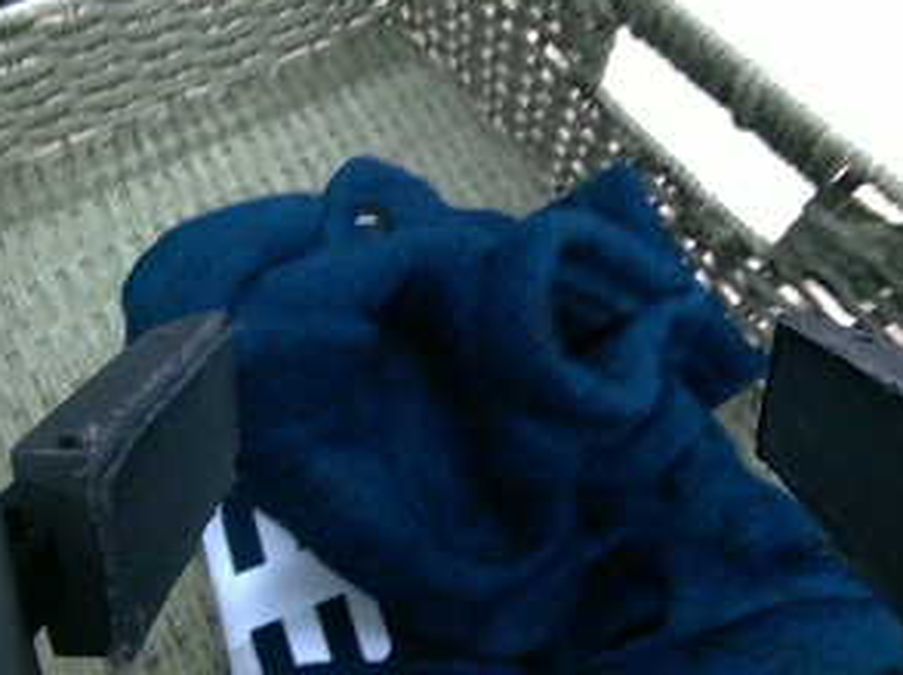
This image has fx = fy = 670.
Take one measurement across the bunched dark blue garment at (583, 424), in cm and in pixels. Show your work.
Actual size ≈ 12.3 cm
Edges: (358, 581), (732, 321)
Size in the image = sqrt((732 - 358)^2 + (581 - 321)^2) = 455 px
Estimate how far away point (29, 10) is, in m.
0.255
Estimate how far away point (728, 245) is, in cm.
21.4
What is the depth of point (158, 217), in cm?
28.8
